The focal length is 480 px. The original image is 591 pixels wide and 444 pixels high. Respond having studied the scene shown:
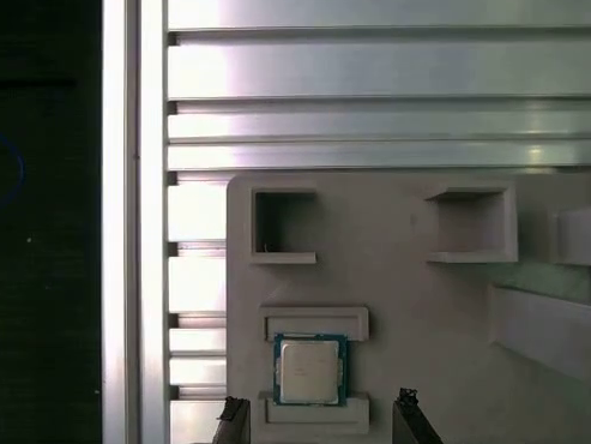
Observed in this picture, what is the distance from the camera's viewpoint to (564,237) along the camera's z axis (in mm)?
248

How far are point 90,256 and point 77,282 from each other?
6.9cm

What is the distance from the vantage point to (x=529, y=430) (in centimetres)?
25.4

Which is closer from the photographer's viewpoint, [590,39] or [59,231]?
[590,39]

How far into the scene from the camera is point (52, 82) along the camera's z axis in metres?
1.128

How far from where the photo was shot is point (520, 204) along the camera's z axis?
25.9 cm

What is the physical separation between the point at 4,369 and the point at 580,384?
4.008 ft

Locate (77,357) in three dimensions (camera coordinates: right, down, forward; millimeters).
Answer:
(-513, 317, 1102)

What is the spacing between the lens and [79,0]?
114.5 cm

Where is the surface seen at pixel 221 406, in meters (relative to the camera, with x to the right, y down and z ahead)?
(-0.041, 0.102, 0.260)

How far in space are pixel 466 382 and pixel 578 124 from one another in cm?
15.8

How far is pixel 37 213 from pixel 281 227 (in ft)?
3.467

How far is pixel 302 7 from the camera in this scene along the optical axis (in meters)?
0.270

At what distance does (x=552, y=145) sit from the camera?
266 millimetres

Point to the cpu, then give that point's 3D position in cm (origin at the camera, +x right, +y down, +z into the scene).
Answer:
(308, 370), at (0.7, 7.6, 24.1)

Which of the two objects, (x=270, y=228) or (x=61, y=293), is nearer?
(x=270, y=228)

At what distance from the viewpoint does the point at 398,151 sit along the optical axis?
10.51 inches
